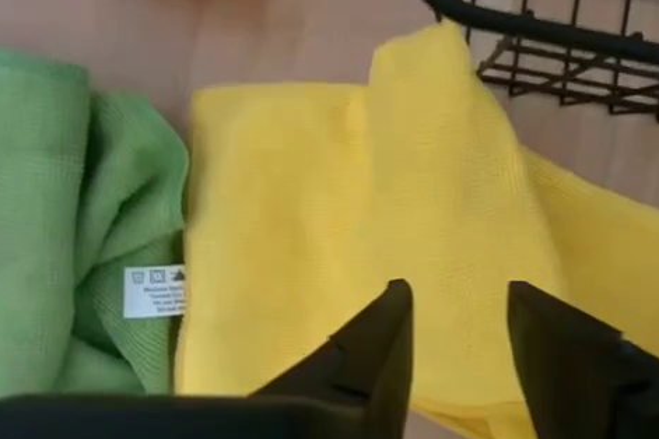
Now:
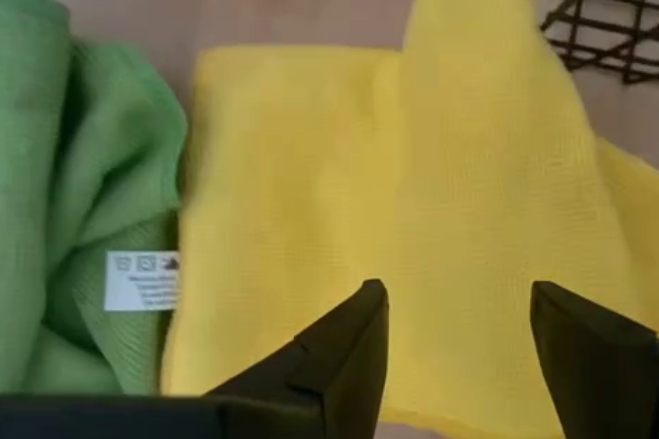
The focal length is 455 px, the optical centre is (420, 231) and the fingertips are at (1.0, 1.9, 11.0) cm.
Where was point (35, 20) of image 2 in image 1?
[64, 82]
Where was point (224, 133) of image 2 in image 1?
[219, 162]
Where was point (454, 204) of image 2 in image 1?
[412, 218]
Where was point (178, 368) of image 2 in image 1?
[190, 365]
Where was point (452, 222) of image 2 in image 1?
[412, 232]
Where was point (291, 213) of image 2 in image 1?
[279, 227]
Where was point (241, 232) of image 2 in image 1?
[237, 246]
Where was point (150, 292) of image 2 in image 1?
[162, 301]
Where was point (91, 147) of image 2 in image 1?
[109, 181]
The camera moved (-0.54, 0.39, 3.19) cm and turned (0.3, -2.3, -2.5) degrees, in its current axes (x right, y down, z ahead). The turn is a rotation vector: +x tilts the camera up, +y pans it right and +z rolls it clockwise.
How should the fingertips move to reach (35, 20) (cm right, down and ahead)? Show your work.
In image 1: (64, 82)
Lens distortion: small
Without the rotation = (64, 82) rotated by (-0.3, 2.3, 2.5) degrees = (100, 74)
Shift in x = 100 − 35 = 65 px
Pixels from centre = 100 − 420 = -320 px
Depth = (focal length × move right − pixels from centre × move ahead) / shift = (455 × (-0.54) − (-320) × 3.19) / 65 = (-245.7 − (-1020.8)) / 65 = 775.1 / 65 = 11.9 cm
Right of the camera ≈ -10.2 cm
Down from the camera ≈ -5.6 cm
From the fingertips = (right, down, depth) − fingertips = (-10.2, -5.6, 11.9) − (1.0, 1.9, 11.0) = (-11.2, -7.5, 0.9) cm
If I closed now, would that point be between the fingertips? no
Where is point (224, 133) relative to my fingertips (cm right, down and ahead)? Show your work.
In image 1: (219, 162)
Lens distortion: small
Without the rotation = (219, 162) rotated by (-0.3, 2.3, 2.5) degrees = (244, 157)
Shift in y = 157 − 133 = 24 px
Pixels from centre = 157 − 231 = -74 px
Depth = (focal length × move down − pixels from centre × move ahead) / shift = (455 × 0.39 − (-74) × 3.19) / 24 = (177.45 − (-236.06)) / 24 = 413.51 / 24 = 17.2 cm
Right of the camera = (x − centre x) × depth / focal length = (224 − 420) × 17.2 / 455 = -7.4 cm
Down from the camera = (y − centre y) × depth / focal length = (133 − 231) × 17.2 / 455 = -3.7 cm
From the fingertips = (right, down, depth) − fingertips = (-7.4, -3.7, 17.2) − (1.0, 1.9, 11.0) = (-8.4, -5.6, 6.2) cm
If I closed now, would that point be between the fingertips? no
